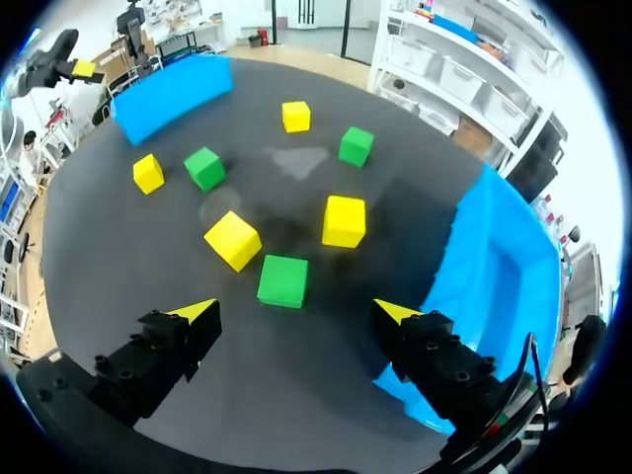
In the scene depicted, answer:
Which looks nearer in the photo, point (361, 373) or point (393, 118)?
point (361, 373)

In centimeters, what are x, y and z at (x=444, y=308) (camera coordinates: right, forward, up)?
(9.4, 10.9, -5.2)

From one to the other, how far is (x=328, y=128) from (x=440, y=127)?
130.7 cm

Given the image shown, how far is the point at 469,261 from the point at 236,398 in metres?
0.198

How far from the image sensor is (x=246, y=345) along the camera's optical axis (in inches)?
5.34

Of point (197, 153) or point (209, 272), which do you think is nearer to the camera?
point (209, 272)

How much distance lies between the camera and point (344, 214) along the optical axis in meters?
0.156

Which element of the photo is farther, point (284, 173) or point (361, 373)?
point (284, 173)

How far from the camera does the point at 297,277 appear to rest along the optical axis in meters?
0.131

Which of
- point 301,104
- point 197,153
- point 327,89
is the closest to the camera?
point 197,153

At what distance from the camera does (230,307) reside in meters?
0.148

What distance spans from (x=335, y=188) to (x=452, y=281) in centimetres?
14.0

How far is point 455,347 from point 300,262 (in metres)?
0.105

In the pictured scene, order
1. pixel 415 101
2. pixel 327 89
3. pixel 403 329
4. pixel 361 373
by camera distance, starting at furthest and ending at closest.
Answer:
1. pixel 415 101
2. pixel 327 89
3. pixel 361 373
4. pixel 403 329

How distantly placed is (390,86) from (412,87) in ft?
0.613

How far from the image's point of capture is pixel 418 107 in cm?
108.2

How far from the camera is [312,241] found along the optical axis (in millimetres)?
177

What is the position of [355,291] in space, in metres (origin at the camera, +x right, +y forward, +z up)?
(0.042, 0.158, -0.049)

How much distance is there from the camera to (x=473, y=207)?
148mm

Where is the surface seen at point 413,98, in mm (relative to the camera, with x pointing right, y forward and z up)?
(746, 1066, 903)

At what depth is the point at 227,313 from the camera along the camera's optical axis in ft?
0.480

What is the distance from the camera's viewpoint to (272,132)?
247 mm

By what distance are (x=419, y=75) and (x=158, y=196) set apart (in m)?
1.490
